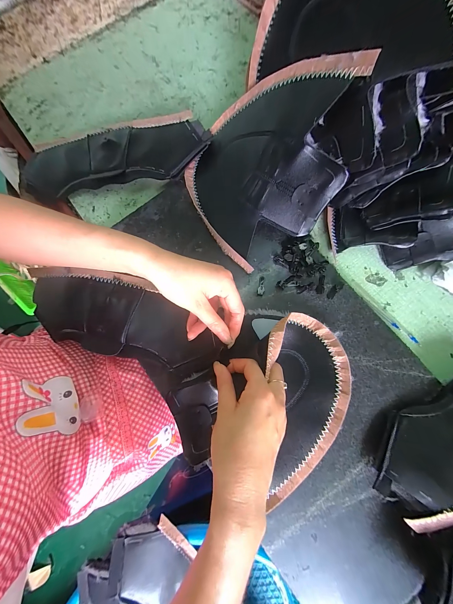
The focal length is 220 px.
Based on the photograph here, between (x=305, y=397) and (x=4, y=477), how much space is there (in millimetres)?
294

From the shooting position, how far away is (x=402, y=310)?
0.329m

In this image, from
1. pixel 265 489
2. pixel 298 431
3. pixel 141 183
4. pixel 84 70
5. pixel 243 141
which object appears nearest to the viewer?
pixel 265 489

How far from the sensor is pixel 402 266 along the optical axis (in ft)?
1.088

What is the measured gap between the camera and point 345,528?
257 mm

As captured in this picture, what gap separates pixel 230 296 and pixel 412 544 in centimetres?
34.0

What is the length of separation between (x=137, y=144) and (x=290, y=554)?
1.960 ft

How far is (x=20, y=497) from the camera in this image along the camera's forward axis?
0.179 metres

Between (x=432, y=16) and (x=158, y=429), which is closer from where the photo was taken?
(x=432, y=16)

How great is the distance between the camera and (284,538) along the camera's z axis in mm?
259

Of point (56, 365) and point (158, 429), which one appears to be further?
point (158, 429)

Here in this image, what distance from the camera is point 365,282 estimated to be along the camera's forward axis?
0.339 meters

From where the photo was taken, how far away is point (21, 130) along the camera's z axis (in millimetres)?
418

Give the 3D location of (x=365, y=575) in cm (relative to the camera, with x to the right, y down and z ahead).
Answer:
(15.6, 30.6, 24.8)

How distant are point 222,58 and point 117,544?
2.881 feet

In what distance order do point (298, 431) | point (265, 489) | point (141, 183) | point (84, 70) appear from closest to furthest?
point (265, 489) < point (298, 431) < point (141, 183) < point (84, 70)

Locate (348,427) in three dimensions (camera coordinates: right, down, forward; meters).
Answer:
(0.154, 0.159, 0.280)

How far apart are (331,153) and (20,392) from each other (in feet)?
1.366

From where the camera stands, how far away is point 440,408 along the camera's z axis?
0.267m

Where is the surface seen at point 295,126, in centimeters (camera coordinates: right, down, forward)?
(8.1, -20.5, 26.0)

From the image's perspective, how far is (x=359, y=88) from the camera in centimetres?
21.5

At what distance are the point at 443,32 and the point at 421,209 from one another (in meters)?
0.155

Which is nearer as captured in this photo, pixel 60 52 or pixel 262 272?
pixel 262 272
